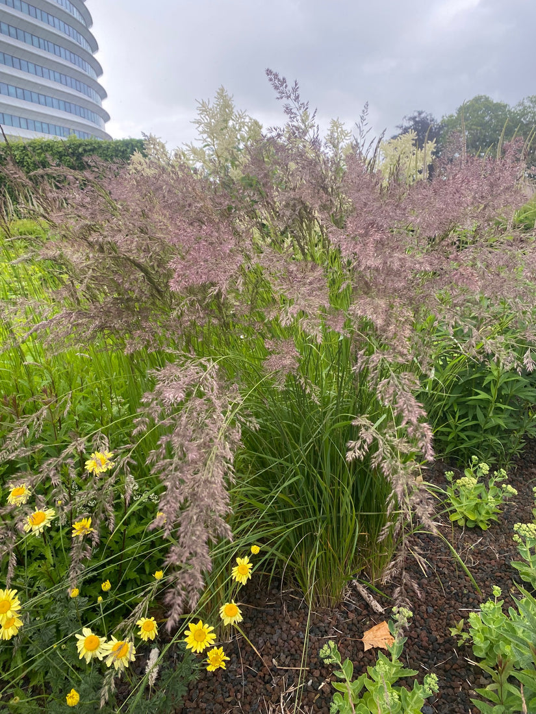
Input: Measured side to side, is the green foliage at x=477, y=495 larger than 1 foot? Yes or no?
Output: no
